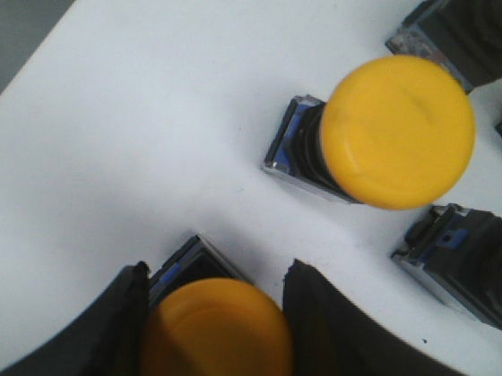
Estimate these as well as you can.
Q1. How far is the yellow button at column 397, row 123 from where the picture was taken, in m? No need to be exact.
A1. 0.11 m

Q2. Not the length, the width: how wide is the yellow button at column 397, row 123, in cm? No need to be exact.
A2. 4 cm

